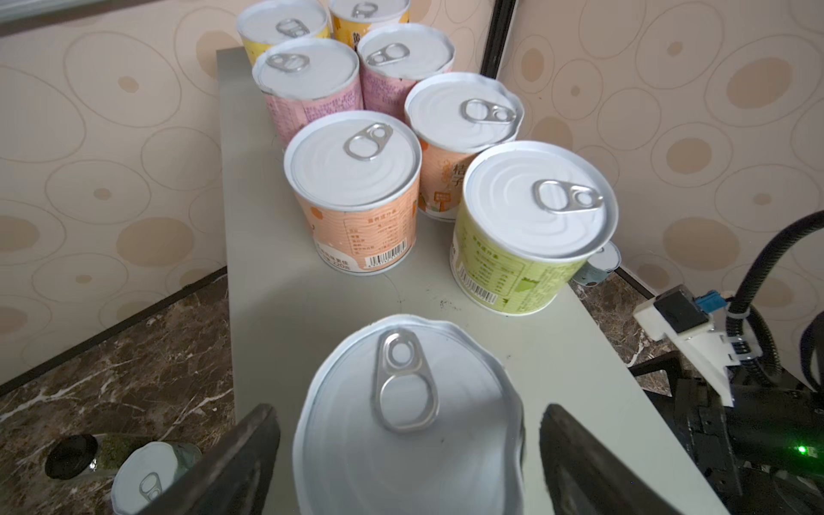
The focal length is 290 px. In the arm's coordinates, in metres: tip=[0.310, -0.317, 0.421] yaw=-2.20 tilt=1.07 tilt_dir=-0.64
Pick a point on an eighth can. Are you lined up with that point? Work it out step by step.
Eighth can: at (415, 473)
Where the gripper would land if it went straight down: (405, 424)
Error right in the image ~ 0.003 m
Error up in the image ~ -0.013 m
Image right, in the arm's axes = (cos(yaw), sin(yaw)) = (cos(-2.20), sin(-2.20)) = (-0.589, -0.808)
Image up, in the arm's axes = (-sin(yaw), cos(yaw)) = (0.808, -0.589)
Move = error right * image right + error up * image up = 0.003 * (-0.589, -0.808) + (-0.013) * (0.808, -0.589) = (-0.012, 0.005) m
New position = tip + move = (0.310, -0.317) + (-0.012, 0.005) = (0.298, -0.312) m
Distance to move = sqrt((-0.012)**2 + 0.005**2) = 0.013 m
Lined up (within 0.02 m)? 0.013 < 0.02, so yes
